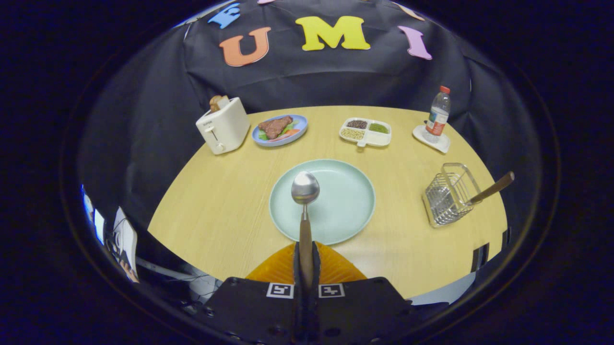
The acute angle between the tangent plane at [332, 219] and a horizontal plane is 3 deg.
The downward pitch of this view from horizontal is 46 deg.
